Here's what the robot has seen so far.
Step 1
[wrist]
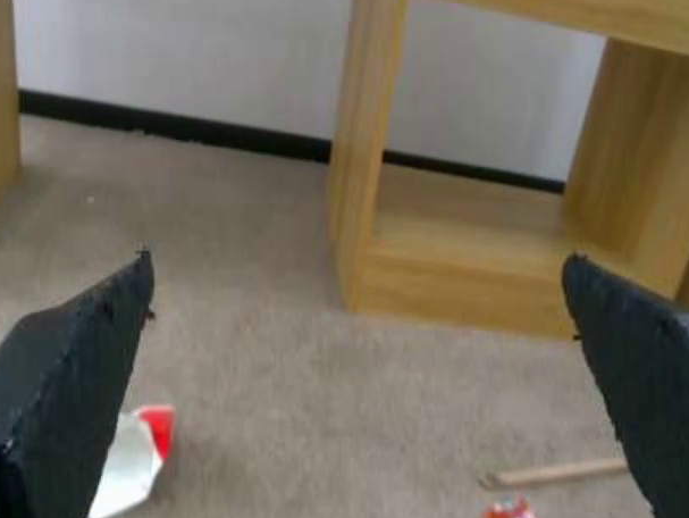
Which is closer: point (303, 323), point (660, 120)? point (303, 323)
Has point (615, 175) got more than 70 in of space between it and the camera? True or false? False.
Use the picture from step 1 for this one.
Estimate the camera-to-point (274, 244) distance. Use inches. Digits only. 40.9
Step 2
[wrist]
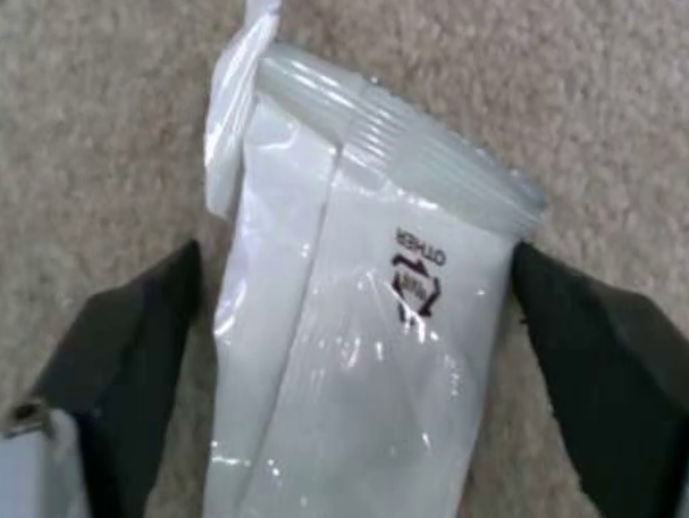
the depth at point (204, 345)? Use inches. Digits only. 4.9
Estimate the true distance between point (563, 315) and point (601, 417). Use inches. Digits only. 0.7
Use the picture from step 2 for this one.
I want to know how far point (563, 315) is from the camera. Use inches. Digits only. 4.3
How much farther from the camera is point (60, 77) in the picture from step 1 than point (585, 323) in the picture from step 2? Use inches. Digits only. 46.4
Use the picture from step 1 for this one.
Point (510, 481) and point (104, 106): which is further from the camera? point (104, 106)
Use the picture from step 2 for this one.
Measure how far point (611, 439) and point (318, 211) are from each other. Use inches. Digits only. 2.4
